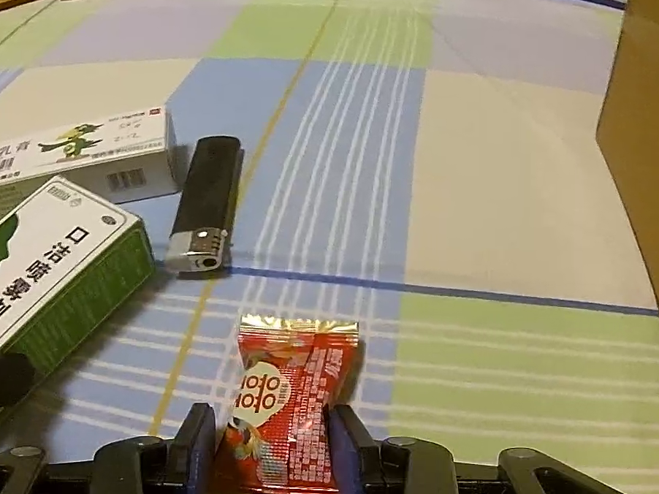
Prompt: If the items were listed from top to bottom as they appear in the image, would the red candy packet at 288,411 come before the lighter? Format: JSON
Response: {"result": "no"}

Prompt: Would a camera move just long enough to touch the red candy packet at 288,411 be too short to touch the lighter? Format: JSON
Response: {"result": "yes"}

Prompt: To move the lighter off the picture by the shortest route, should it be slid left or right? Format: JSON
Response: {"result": "left"}

